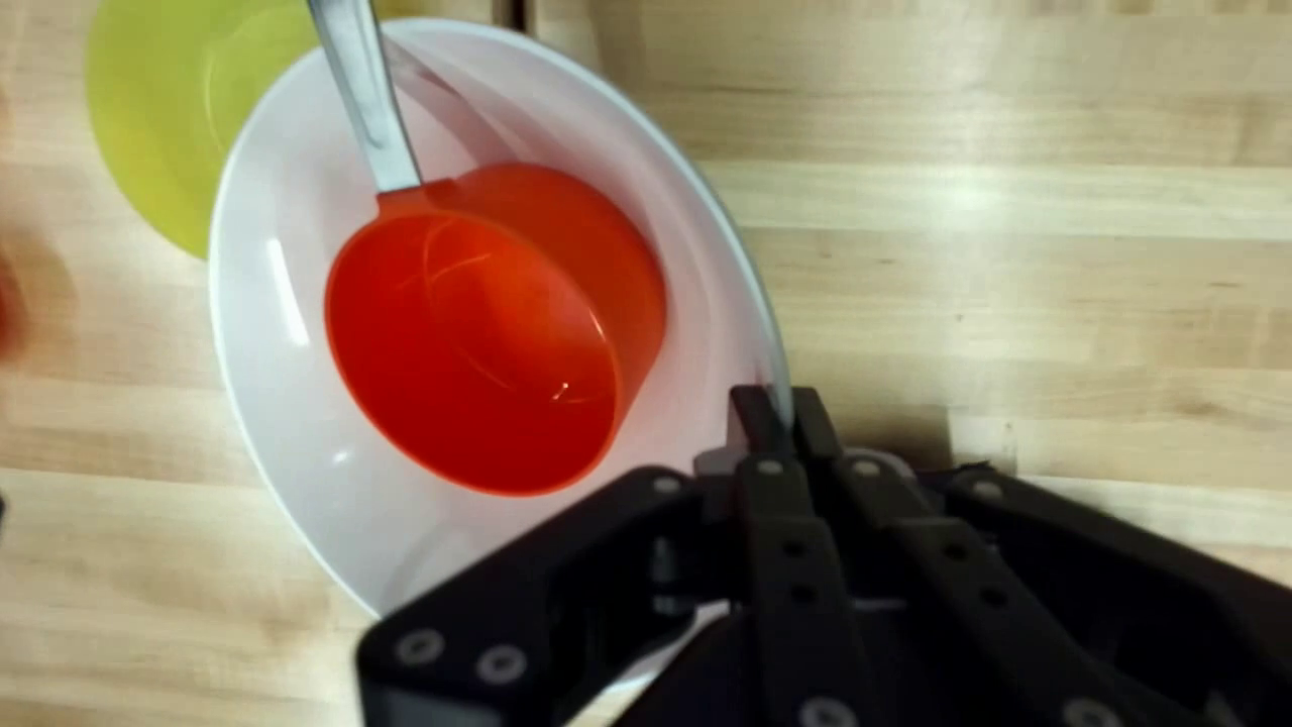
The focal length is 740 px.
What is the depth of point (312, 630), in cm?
40.8
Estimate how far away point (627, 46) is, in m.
0.29
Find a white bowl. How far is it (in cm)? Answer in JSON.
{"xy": [397, 528], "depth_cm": 24.1}
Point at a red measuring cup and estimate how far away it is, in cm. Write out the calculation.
Pixel: (496, 284)
Edge pixels: (340, 369), (510, 163)
Size in the image = √((510 - 340)² + (369 - 163)²) = 267 px
Real size ≈ 7.4 cm
Depth = focal length × real size / size in the image = 740 × 7.4 / 267 = 20.5 cm
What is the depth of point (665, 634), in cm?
12.0
